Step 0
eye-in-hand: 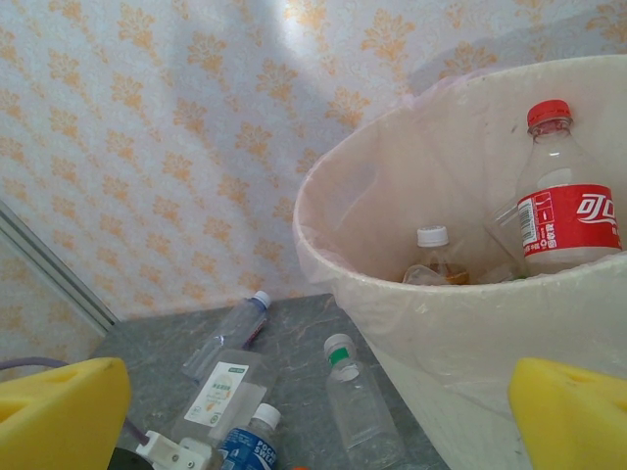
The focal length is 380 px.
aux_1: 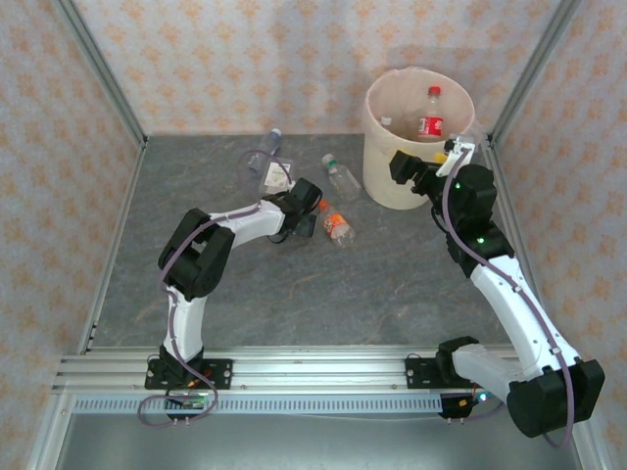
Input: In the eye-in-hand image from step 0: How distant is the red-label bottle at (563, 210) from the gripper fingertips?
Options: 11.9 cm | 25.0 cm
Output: 25.0 cm
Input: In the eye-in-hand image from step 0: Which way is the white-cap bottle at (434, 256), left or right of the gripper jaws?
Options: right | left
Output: right
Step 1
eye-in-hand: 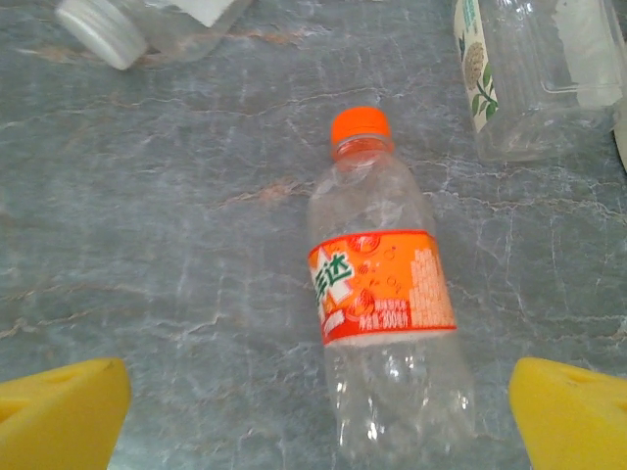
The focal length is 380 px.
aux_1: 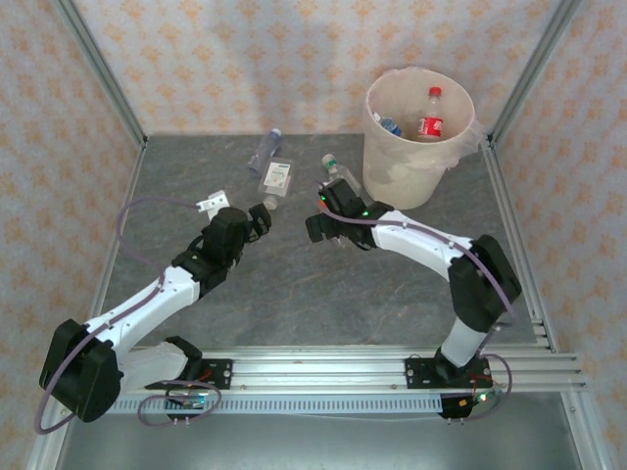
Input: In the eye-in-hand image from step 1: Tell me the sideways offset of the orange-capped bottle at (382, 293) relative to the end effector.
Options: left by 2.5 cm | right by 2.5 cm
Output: right by 2.5 cm
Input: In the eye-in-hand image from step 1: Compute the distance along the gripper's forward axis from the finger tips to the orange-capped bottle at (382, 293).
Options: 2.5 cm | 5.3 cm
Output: 5.3 cm
